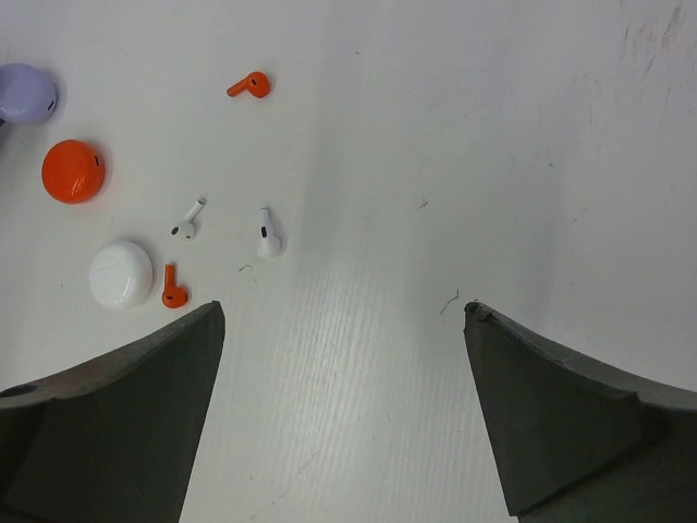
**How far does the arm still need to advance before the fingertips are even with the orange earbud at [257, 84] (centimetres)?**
The orange earbud at [257, 84]: 18.6 cm.

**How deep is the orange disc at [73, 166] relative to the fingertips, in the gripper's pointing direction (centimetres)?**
About 17.3 cm, forward only.

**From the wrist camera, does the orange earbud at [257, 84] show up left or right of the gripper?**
I'm going with left.

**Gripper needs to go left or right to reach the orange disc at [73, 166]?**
Looks like left.

